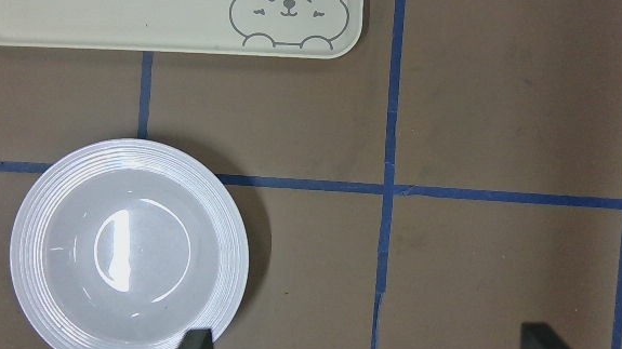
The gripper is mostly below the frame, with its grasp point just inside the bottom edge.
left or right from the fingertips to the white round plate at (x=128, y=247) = left
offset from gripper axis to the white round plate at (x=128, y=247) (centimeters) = 21 left and 7 down
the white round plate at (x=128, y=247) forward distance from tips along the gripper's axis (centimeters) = 33
